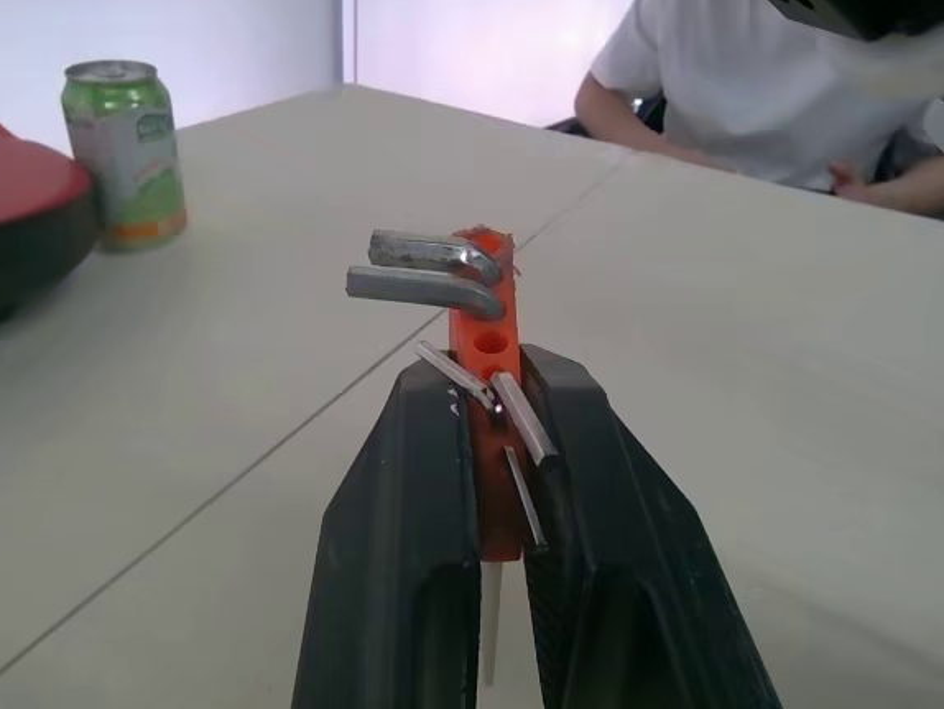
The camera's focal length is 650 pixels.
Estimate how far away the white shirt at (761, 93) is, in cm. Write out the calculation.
Physical size ≈ 39.4 cm
Edge pixels: (634, 1), (873, 174)
Apparent size = √((873 - 634)² + (174 - 1)²) = 295 px
Depth = focal length × physical size / apparent size = 650 × 39.4 / 295 = 86.8 cm
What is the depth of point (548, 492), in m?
0.066
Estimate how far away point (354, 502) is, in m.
0.066
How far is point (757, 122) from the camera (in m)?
0.844
